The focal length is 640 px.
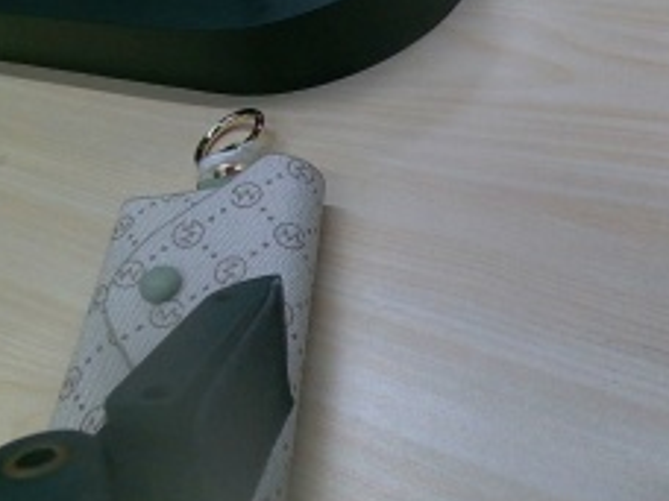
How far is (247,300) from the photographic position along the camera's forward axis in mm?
95

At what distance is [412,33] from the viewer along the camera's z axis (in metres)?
0.237

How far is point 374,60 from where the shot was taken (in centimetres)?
23.7

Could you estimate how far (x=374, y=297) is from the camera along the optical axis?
179 millimetres

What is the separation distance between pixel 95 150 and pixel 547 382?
193 mm

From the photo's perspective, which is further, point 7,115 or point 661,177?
point 7,115

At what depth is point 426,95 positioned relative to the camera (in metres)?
0.220

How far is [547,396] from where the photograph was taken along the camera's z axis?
0.146m

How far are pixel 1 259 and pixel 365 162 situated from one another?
131 mm

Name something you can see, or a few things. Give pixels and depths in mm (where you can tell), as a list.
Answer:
- gold ring (227, 124)
- tray (265, 62): 235 mm
- pouch (198, 256): 174 mm

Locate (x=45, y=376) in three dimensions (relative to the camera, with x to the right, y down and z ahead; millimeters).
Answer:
(-83, 37, 202)

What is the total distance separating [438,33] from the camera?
0.238 meters

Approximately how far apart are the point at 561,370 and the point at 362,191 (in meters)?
0.087

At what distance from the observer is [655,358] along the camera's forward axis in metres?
0.142

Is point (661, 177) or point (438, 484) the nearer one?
point (438, 484)

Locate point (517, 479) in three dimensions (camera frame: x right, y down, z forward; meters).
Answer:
(0.041, 0.052, 0.138)

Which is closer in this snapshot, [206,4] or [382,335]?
[382,335]

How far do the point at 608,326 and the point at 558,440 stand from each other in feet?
0.106
